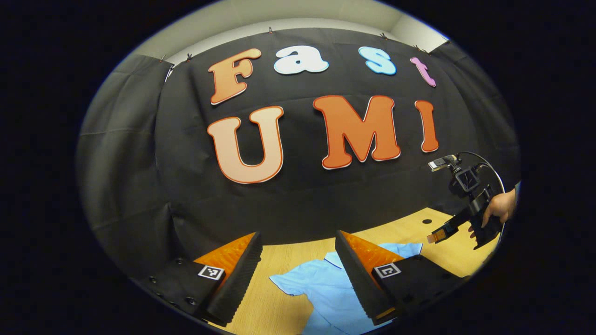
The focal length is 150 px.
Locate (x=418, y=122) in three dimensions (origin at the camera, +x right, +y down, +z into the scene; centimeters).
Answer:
(59.0, -27.0, 51.0)

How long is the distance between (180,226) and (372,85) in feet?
3.828

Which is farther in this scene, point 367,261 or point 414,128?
point 414,128

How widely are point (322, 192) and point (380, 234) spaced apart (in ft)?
1.256

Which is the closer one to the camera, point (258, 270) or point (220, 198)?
point (258, 270)

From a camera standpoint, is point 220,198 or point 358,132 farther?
point 220,198

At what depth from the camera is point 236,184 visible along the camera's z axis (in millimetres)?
623

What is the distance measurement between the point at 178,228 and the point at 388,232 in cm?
102.8

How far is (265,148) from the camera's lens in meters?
0.577

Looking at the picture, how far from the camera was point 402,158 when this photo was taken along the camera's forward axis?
1.832ft

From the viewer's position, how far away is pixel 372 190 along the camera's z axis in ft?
1.961

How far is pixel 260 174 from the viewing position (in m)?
0.601

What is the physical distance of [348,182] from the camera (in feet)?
1.952

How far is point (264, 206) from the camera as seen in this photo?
0.640m

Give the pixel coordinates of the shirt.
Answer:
(321, 288)

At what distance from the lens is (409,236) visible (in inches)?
18.21

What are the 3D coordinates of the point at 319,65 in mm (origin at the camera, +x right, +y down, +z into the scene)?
(92, -518, 487)

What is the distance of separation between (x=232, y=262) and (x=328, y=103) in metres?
0.605
